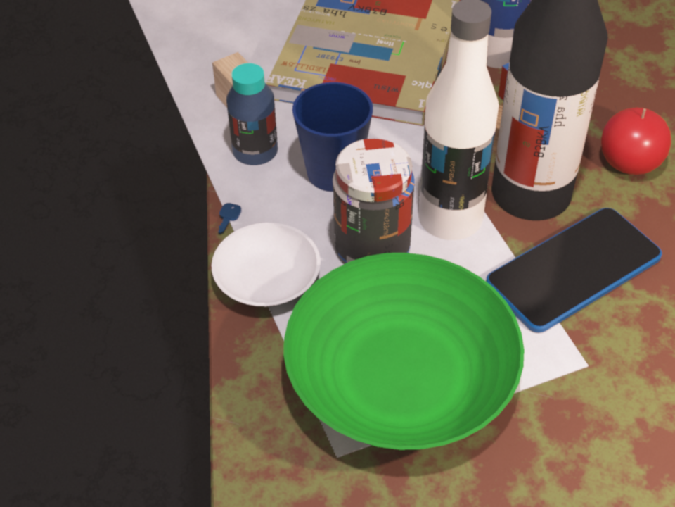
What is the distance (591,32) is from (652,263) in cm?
22.3

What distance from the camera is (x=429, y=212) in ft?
3.105

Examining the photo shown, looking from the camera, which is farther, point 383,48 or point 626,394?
point 383,48

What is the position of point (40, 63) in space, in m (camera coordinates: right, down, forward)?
(-0.634, -0.406, 2.245)

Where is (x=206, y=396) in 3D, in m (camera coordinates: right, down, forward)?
(-0.211, 0.230, 1.693)

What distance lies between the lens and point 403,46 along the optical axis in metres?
1.111

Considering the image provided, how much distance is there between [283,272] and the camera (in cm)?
93.2

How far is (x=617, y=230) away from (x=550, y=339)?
5.39 inches

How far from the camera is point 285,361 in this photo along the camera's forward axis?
2.710 ft

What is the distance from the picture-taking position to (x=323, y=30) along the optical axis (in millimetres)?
1130

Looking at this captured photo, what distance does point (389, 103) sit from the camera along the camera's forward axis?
3.451 ft

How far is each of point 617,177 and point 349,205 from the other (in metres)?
0.295

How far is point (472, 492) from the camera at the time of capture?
79.6cm

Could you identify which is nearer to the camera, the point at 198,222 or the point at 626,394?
the point at 626,394

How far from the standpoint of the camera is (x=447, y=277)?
89.2cm

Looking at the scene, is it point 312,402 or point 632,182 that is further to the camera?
point 632,182

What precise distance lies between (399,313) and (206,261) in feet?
3.354
